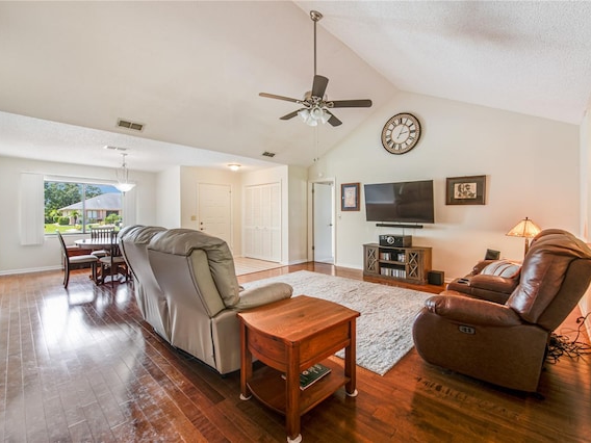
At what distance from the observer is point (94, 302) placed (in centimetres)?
406

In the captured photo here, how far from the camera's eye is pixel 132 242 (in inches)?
102

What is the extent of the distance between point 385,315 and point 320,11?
344cm

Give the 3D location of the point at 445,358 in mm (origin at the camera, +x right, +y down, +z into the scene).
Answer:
(1129, 1024, 2010)

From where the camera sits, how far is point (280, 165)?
22.7 feet

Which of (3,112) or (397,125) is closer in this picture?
(3,112)

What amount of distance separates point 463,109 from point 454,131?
14.2 inches

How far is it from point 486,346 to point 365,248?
361 centimetres

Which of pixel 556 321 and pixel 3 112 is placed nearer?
pixel 556 321

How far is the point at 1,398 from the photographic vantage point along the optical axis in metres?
1.95

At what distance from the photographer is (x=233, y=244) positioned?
802 centimetres

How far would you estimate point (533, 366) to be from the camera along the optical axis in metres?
1.70

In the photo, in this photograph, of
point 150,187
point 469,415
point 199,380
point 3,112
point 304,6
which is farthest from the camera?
point 150,187

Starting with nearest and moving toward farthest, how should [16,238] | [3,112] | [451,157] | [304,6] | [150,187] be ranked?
[304,6]
[3,112]
[451,157]
[16,238]
[150,187]

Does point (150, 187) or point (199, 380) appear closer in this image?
point (199, 380)

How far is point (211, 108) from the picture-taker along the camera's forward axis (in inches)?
166

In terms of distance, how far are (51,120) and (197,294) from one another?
3517 millimetres

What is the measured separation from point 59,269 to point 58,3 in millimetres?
5955

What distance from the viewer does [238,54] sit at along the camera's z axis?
133 inches

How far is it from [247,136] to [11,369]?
165 inches

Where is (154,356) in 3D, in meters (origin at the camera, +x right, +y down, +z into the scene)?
(-1.22, 1.17, 2.47)

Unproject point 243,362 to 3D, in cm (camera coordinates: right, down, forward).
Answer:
(-33, 93, 183)

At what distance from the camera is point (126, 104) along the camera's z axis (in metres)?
3.74
